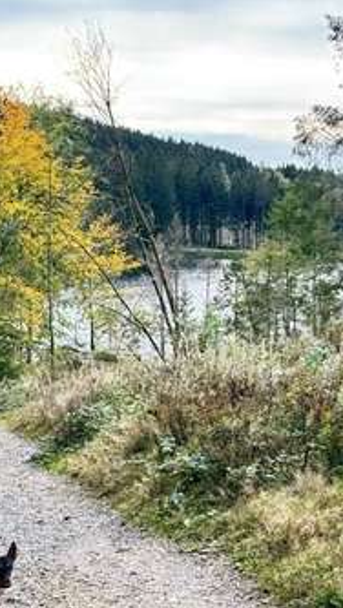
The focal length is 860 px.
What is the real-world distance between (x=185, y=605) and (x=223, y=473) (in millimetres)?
2423

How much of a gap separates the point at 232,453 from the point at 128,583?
2.21 m

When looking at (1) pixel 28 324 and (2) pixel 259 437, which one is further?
(1) pixel 28 324

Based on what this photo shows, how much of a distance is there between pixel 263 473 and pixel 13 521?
299 centimetres

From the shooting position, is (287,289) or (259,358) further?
(287,289)

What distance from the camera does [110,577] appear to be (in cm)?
741

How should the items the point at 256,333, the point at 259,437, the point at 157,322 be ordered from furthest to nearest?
the point at 157,322, the point at 256,333, the point at 259,437

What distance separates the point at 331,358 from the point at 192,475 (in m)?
1.95

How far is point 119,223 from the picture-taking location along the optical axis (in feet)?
77.0

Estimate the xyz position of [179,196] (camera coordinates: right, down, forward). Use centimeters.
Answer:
(60, -807, 6628)

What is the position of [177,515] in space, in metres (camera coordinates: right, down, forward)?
(0.07, 2.15, 8.61)

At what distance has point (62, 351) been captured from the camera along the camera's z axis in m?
21.9

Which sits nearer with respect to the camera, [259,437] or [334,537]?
[334,537]

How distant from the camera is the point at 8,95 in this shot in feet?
77.8

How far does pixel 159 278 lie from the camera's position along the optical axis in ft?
48.3

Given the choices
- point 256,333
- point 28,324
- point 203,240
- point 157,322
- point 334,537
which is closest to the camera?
point 334,537

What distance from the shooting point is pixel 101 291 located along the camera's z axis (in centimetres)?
2468

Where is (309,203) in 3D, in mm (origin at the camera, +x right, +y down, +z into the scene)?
(5720, -4123, 36452)

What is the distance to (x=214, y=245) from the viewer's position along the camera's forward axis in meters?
69.8

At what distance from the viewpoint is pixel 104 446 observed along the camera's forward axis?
1127cm

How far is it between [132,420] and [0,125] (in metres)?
13.9

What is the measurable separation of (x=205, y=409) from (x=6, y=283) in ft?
45.6

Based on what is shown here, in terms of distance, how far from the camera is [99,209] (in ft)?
88.2
